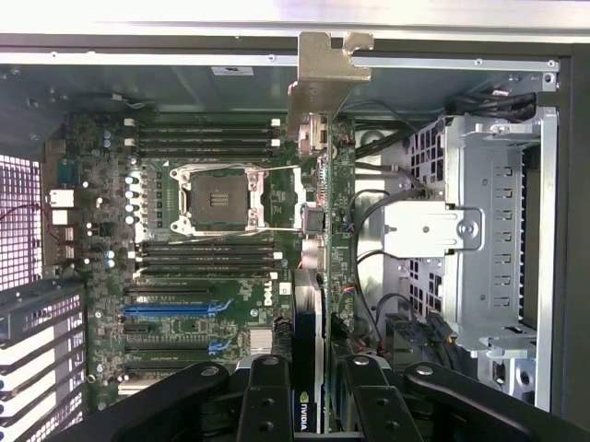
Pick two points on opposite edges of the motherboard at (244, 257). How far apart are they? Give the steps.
Physical span ≈ 29.7 cm
Opposite edges: (60, 263), (349, 255)
Span in pixels = √((349 − 60)² + (263 − 255)²) = 289 px
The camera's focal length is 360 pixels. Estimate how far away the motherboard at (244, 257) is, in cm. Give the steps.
Distance from the camera = focal length × physical span ÷ span in pixels = 360 × 29.7 ÷ 289 = 37.0 cm
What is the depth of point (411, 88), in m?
0.299
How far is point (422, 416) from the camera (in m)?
0.095
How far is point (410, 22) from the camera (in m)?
0.395
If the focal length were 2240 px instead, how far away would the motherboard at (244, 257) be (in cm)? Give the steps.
Distance from the camera = focal length × physical span ÷ span in pixels = 2240 × 29.7 ÷ 289 = 230.2 cm
